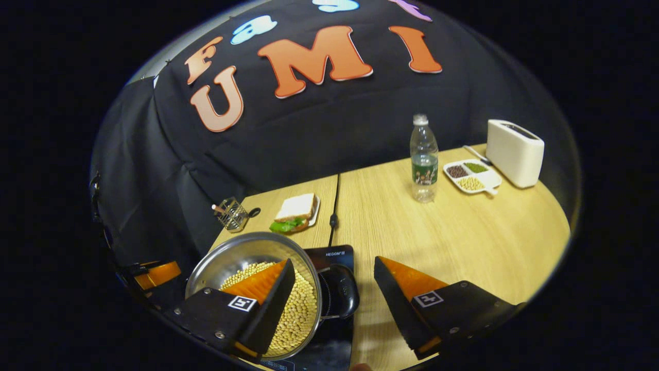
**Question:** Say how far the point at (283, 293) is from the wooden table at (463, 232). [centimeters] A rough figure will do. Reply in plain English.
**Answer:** ~33 cm

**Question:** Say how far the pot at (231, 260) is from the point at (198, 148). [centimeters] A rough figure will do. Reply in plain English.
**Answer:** ~72 cm

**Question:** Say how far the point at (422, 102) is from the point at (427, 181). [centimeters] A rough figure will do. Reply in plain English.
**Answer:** ~41 cm

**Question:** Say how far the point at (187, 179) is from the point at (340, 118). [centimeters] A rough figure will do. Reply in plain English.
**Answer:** ~89 cm

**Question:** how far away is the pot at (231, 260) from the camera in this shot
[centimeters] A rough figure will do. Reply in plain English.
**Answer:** Around 28 cm.

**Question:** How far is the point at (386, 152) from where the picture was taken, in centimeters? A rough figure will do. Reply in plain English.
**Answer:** Somewhere near 61 cm.

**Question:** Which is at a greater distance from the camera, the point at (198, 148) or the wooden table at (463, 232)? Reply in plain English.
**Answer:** I'd go with the point at (198, 148).

